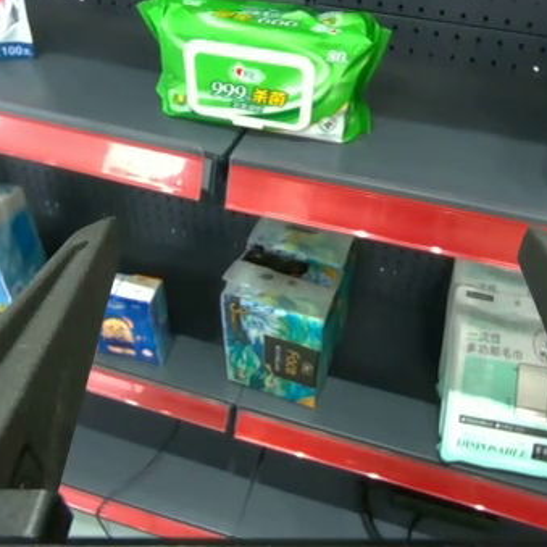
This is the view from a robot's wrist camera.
The actual length of the green packet near (268,62) is close to 18.1 cm.
To fit around the green packet near (268,62), the fingers should spread 11.1 cm.
